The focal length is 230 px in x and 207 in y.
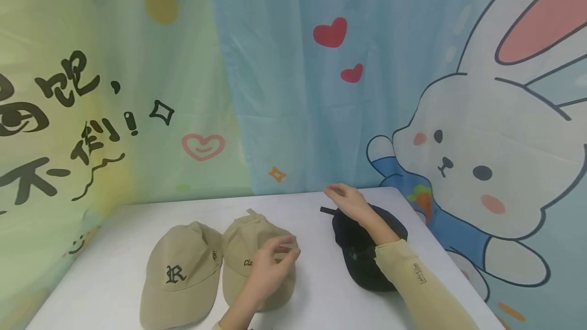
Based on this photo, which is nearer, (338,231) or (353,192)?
(353,192)

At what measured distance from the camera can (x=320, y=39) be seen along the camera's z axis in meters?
0.514

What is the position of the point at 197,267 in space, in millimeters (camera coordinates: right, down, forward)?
(-205, 267, 528)

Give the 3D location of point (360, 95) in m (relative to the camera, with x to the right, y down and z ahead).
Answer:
(0.203, -0.211, 0.616)

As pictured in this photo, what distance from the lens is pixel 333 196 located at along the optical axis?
0.525m

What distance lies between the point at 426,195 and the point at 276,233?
0.504m

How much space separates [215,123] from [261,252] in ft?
1.358

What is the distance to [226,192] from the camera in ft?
2.619

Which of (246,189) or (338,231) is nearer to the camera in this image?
(338,231)

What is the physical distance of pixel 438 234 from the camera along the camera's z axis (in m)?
0.637

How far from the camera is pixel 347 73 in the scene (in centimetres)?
57.4

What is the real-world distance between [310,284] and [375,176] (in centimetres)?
47.8

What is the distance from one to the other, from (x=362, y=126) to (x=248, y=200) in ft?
1.488

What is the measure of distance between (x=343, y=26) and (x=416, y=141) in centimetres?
39.2

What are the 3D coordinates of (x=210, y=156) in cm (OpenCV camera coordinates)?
(-23.5, -2.9, 70.6)

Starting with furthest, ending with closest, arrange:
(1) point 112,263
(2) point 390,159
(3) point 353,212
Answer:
(2) point 390,159 > (1) point 112,263 > (3) point 353,212

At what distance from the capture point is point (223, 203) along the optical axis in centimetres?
78.0

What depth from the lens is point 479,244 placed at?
552 mm

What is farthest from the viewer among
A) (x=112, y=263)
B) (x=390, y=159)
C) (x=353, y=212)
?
(x=390, y=159)

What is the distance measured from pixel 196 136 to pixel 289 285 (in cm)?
50.3

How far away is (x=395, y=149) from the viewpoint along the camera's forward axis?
0.687 metres

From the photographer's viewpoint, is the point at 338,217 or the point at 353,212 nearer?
the point at 353,212

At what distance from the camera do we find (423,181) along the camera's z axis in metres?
0.706
